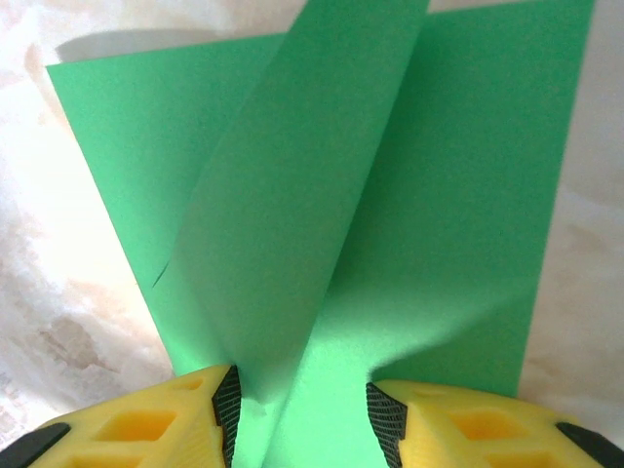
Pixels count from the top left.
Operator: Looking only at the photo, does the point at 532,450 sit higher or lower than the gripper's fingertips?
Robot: Lower.
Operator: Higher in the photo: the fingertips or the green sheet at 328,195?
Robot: The green sheet at 328,195.
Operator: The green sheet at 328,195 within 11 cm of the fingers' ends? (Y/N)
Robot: Y.
